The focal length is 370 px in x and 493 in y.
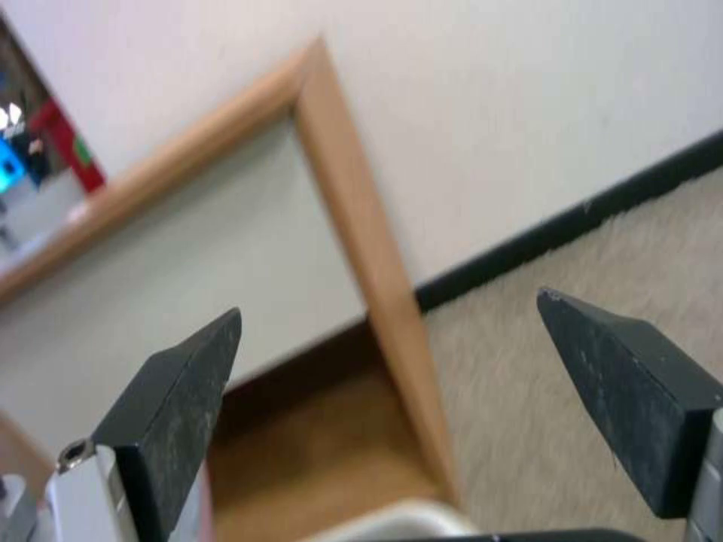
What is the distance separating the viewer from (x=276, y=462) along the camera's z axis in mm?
580

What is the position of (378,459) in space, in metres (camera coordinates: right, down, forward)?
(0.022, 0.191, 0.505)

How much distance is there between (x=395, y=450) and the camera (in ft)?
1.65

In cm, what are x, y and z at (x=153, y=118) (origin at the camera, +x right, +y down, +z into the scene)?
(-35.4, -19.8, 61.7)

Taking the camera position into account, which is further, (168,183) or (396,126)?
(396,126)

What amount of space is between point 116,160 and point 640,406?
0.77 meters

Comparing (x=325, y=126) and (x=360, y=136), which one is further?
(x=360, y=136)

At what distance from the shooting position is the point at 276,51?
23.26 inches

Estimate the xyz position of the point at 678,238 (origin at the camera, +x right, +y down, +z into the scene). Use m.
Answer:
(0.545, -0.046, 0.626)

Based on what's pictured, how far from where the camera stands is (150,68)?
58.7cm

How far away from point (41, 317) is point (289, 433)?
36.7 centimetres

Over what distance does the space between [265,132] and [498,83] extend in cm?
50.5

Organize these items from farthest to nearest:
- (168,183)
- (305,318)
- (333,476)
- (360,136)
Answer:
(360,136)
(333,476)
(305,318)
(168,183)

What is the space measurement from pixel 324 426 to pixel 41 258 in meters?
0.40

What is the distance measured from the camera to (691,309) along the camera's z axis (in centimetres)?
53.7

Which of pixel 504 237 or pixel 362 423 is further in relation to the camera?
pixel 504 237

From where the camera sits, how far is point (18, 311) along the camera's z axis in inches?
12.92

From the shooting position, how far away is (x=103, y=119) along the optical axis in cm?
61.3

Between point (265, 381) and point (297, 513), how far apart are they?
0.861 ft

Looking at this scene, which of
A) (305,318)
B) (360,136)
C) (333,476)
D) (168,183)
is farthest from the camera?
(360,136)

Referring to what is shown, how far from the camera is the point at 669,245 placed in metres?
0.63

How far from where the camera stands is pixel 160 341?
1.171 feet

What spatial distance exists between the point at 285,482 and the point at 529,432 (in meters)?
0.36
